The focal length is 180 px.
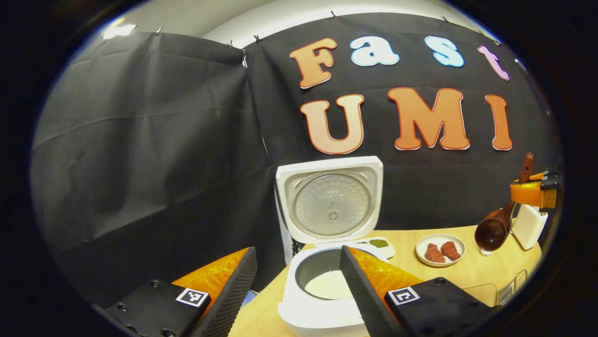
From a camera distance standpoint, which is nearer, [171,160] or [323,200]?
[323,200]

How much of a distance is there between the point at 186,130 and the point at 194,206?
356 mm

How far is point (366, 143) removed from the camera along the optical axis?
2.482 feet

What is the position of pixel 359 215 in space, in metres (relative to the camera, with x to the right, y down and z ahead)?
(0.153, 0.133, 0.414)

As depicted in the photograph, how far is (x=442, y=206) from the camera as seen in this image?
0.601 metres

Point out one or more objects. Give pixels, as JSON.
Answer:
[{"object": "wooden spoon", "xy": [495, 227]}, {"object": "bench", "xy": [473, 268]}, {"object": "plate", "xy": [439, 250]}]

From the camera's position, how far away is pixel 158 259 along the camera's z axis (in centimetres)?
41.1

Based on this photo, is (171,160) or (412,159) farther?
(412,159)

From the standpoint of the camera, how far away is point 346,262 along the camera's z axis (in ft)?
0.401

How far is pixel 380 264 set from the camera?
0.325 feet

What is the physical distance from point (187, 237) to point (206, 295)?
68.1cm

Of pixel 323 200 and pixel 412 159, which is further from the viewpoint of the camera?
pixel 412 159

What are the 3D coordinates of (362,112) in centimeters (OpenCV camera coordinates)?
(28.5, -28.6, 73.2)

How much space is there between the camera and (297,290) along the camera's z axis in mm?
291

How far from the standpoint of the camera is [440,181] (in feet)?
1.957

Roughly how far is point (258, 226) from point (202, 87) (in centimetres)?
92.4

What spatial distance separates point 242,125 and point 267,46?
657 mm

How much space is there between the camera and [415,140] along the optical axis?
24.71 inches
